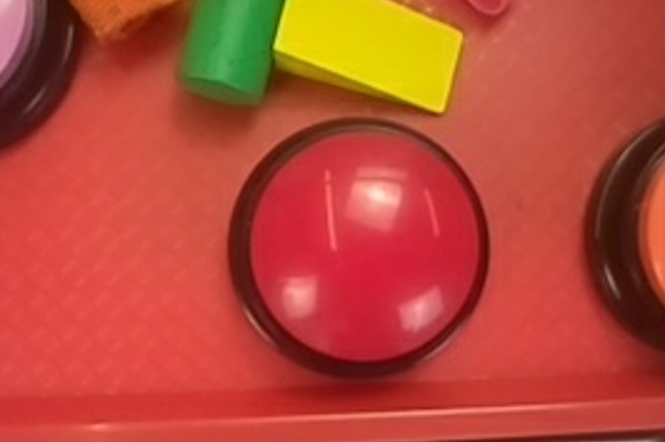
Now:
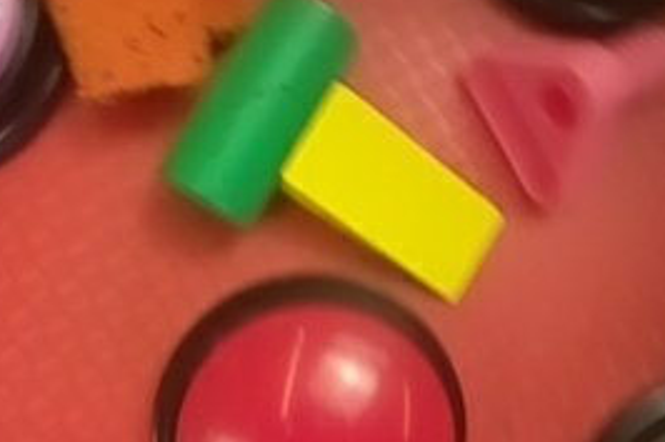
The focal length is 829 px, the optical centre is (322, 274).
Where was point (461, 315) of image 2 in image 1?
[452, 122]
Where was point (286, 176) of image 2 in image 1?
[279, 49]
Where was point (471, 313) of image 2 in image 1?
[459, 118]
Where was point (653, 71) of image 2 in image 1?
out of view
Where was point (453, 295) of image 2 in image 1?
[440, 107]
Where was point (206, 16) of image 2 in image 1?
out of view
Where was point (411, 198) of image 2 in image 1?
[384, 40]
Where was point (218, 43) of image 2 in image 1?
out of view
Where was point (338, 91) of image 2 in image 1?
out of view
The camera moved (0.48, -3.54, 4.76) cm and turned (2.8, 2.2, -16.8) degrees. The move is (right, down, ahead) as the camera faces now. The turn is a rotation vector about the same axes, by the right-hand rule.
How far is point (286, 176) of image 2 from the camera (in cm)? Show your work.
Same point in image 1: (279, 49)
Lens distortion: small
With the camera's turn undone = (279, 49) rotated by (-2.8, -2.2, 16.8) degrees = (309, 84)
Parallax in y = 84 - 176 = -92 px
Pixels from centre = 84 - 274 = -190 px
Depth = (focal length * move down - pixels from centre * move ahead) / parallax = (829 * (-3.54) - (-190) * 4.76) / (-92) = (-2934.66 - (-904.4)) / (-92) = -2030.26 / (-92) = 22.1 cm
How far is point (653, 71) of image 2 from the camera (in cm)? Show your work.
Same point in image 1: out of view, so can't triangulate
Depth: about 22.4 cm
